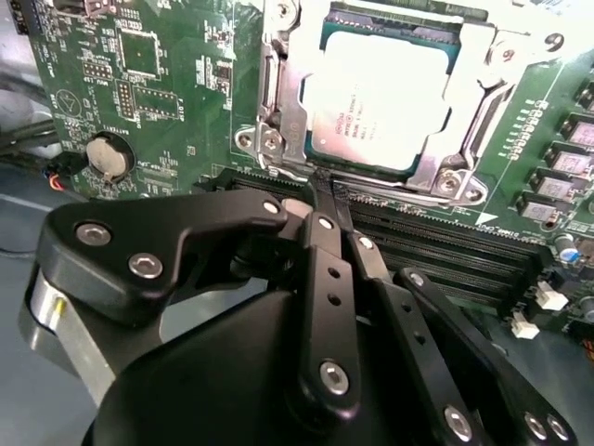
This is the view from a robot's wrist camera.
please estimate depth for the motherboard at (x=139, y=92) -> Somewhere near 15.2 centimeters.
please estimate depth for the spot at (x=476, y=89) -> Somewhere near 11.5 centimeters.
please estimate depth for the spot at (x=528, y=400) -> Somewhere near 8.3 centimeters.
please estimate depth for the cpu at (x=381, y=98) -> Somewhere near 12.3 centimeters.
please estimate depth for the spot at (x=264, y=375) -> Somewhere near 6.5 centimeters.
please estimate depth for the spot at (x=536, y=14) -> Somewhere near 10.5 centimeters.
